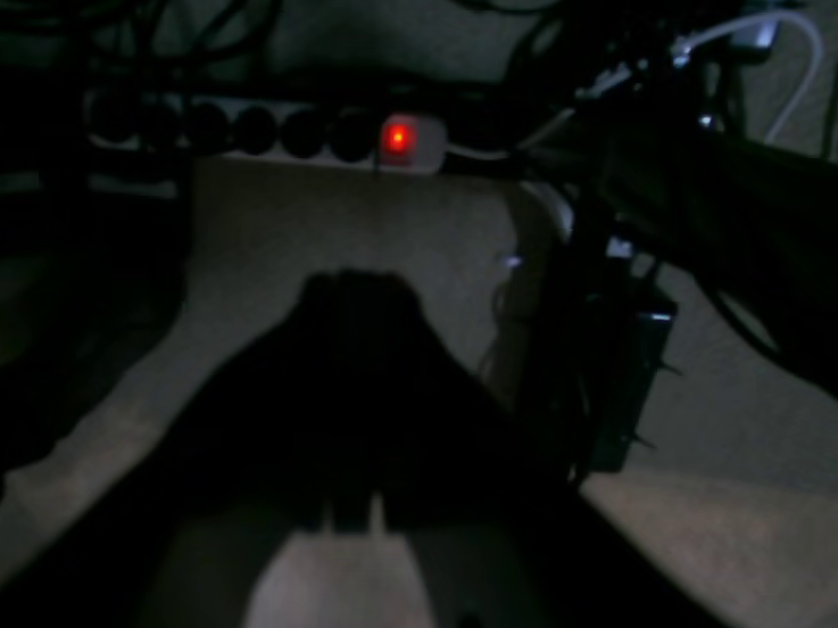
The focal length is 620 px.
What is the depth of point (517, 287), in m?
0.633
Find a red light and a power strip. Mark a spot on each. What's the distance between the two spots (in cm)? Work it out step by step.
Red light: at (399, 140), depth: about 51.9 cm
Power strip: at (313, 134), depth: about 52.8 cm
Difference across the image: about 7.3 cm
Depth difference = 52.8 - 51.9 = 0.9 cm
Total distance = sqrt(difference across the image^2 + depth difference^2) = sqrt(7.3^2 + 0.9^2) = 7.4 cm
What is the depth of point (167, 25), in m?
0.557
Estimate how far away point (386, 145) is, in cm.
52.1
